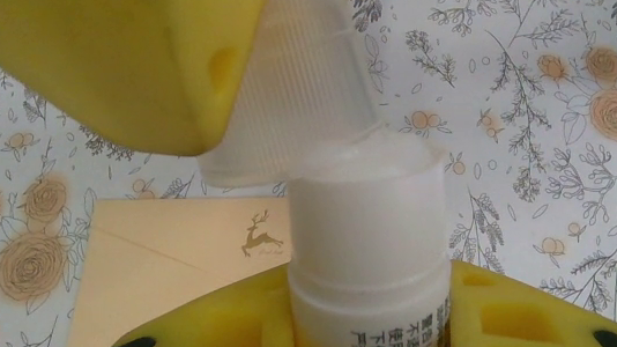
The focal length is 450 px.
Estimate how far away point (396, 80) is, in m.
0.327
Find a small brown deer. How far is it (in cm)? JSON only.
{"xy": [252, 241], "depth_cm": 28.2}
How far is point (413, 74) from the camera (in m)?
0.328
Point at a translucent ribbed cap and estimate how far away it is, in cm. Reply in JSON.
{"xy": [304, 101], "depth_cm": 5.9}
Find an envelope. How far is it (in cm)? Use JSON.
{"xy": [157, 252], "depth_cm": 28.0}
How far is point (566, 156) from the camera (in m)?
0.304
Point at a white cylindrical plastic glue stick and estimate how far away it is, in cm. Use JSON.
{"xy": [370, 268], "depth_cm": 5.9}
